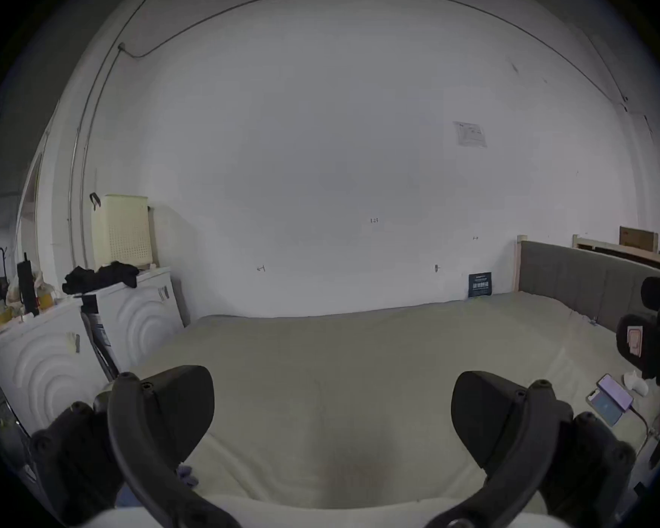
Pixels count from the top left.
From the lens, pixel (x=475, y=240) is about 1059 mm away.
From the lens, pixel (x=439, y=272) is about 1105 mm away.
From the lens, pixel (x=291, y=372) is about 620 mm away.
From the lens, pixel (x=164, y=345) is about 789 mm away.
